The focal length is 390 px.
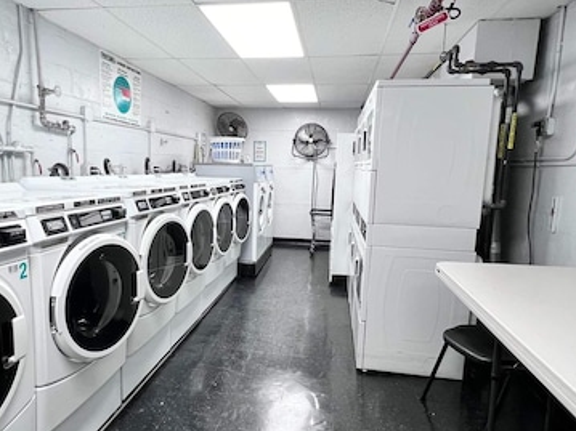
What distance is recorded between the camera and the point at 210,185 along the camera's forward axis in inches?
129

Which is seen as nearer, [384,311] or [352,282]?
[384,311]

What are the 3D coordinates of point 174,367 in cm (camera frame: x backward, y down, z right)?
(-248, 100, -76)

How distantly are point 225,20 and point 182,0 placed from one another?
0.40 m

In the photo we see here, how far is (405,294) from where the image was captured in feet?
8.28

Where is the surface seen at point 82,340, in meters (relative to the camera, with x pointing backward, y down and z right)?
(-1.51, 0.51, -0.84)

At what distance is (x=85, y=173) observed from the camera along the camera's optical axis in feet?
10.4

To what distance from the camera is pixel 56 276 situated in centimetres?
140

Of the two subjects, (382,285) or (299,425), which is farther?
(382,285)

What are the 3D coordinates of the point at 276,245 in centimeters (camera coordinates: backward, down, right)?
(-670, 54, -23)

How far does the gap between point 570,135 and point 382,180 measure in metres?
1.20

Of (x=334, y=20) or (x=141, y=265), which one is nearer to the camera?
(x=141, y=265)

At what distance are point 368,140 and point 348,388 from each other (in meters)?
1.64

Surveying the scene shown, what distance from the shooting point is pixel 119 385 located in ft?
6.47

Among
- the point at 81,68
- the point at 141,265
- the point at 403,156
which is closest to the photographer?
the point at 141,265

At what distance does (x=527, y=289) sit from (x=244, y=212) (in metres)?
3.06

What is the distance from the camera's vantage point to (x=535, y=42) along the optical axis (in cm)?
293

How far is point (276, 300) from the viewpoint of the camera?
12.8 feet

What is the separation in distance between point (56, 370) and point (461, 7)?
303 centimetres

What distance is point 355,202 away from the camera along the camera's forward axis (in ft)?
12.3

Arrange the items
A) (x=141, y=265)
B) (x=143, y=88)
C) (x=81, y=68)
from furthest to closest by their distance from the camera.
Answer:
(x=143, y=88) > (x=81, y=68) > (x=141, y=265)

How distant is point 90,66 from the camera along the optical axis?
326cm

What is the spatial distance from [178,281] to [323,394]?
1.11m
